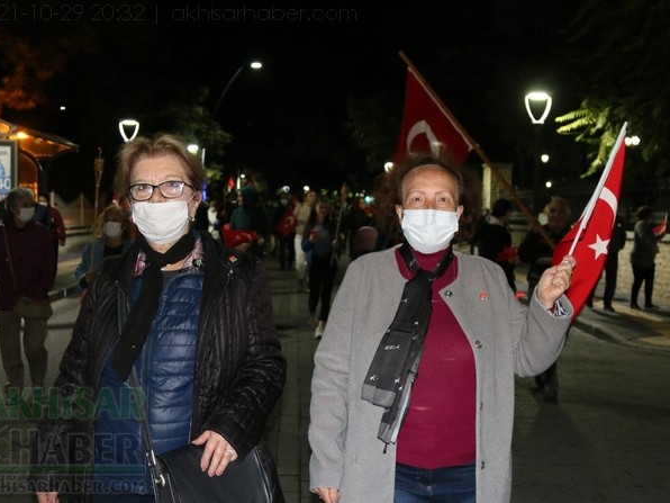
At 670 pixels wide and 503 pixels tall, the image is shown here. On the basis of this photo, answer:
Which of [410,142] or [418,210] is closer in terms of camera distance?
[418,210]

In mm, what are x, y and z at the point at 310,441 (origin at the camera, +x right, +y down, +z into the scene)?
(-82, 642, 3148)

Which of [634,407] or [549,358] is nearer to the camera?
[549,358]

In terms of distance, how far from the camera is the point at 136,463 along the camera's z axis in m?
2.87

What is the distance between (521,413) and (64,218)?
26.2 metres

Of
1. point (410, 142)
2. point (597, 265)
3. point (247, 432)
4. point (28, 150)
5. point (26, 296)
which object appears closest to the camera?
point (247, 432)

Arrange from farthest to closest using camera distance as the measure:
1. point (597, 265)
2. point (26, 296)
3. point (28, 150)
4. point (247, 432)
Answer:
point (28, 150)
point (26, 296)
point (597, 265)
point (247, 432)

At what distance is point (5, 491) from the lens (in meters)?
5.85

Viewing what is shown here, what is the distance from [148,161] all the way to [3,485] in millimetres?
3564

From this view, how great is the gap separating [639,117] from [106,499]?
1504 centimetres

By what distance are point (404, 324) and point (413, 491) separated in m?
0.54

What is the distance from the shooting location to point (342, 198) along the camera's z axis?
16859 millimetres

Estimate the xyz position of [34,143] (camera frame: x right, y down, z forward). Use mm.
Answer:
(-6580, -2362, 20463)

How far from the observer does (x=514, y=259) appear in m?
9.61

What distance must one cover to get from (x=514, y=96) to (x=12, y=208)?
27.4 m

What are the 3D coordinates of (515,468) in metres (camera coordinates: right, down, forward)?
(1.25, 1.51, 6.46)

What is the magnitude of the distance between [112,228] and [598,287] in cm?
1581

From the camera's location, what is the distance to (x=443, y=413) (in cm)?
301

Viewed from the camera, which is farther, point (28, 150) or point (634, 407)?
point (28, 150)

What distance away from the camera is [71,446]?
2.99 m

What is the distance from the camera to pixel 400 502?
3.05 meters

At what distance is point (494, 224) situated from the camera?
9.74m

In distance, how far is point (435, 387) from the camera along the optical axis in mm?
3028
